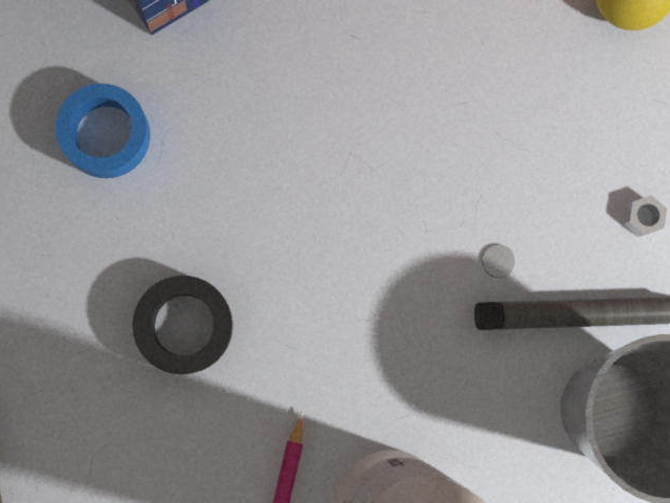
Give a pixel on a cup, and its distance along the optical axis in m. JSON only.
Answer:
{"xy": [660, 418], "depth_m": 0.535}

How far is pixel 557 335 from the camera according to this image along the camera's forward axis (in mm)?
543

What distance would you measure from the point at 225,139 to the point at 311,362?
0.129 m

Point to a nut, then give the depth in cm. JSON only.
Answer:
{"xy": [655, 212], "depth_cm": 54.8}

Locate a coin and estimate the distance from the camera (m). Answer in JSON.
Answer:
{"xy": [498, 261], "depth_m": 0.543}

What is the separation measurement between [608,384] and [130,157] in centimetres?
28.2

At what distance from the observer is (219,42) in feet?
1.793

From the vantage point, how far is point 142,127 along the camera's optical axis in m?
0.519

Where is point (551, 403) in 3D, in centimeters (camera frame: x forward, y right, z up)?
(53.9, 11.7, -8.2)

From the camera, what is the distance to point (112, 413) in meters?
0.521

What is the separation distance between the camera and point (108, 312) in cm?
52.7

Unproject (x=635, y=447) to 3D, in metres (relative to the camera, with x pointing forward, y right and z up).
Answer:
(0.536, 0.161, -0.105)

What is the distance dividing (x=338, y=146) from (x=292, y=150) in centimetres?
2.5

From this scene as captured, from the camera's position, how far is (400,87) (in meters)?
0.551

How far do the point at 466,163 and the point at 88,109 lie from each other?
0.208m

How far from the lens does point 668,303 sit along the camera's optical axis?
0.535 meters

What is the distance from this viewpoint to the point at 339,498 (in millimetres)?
508
